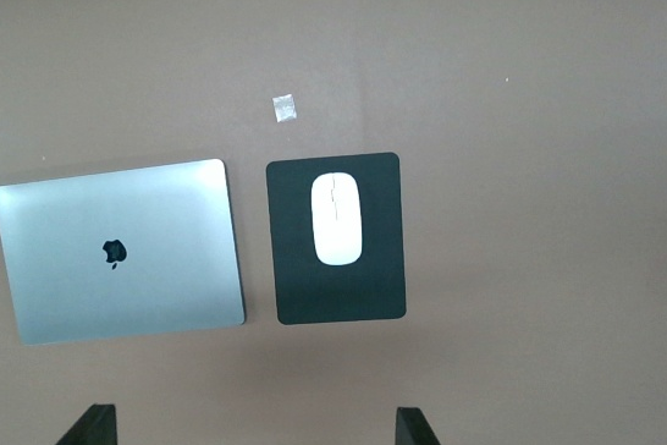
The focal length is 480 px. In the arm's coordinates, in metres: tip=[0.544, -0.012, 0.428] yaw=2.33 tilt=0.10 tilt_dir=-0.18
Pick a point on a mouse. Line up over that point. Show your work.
Mouse: at (336, 209)
Where the gripper would land: (306, 237)
Gap right in the picture: about 0.037 m
Gap up in the picture: about 0.035 m
Picture right, in the arm's axes = (cos(yaw), sin(yaw)) = (cos(2.33), sin(2.33)) = (-0.688, 0.725)
Picture up, in the arm's axes = (-sin(yaw), cos(yaw)) = (-0.725, -0.688)
Move = gap right * picture right + gap up * picture up = 0.037 * (-0.688, 0.725) + 0.035 * (-0.725, -0.688) = (-0.051, 0.003) m
Target = tip + move = (0.544, -0.012) + (-0.051, 0.003) = (0.493, -0.009) m
Distance to move = sqrt((-0.051)^2 + 0.003^2) = 0.051 m
Lined up before moving (within 0.02 m)? 0.051 >= 0.02, so no
